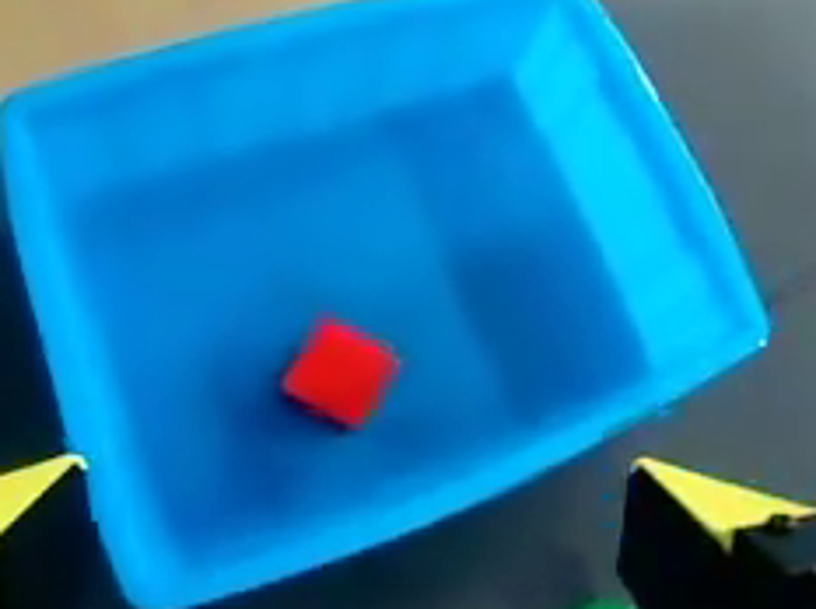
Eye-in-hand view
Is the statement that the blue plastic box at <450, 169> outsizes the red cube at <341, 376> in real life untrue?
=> No
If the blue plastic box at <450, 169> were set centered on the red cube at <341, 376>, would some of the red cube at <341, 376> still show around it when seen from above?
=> No
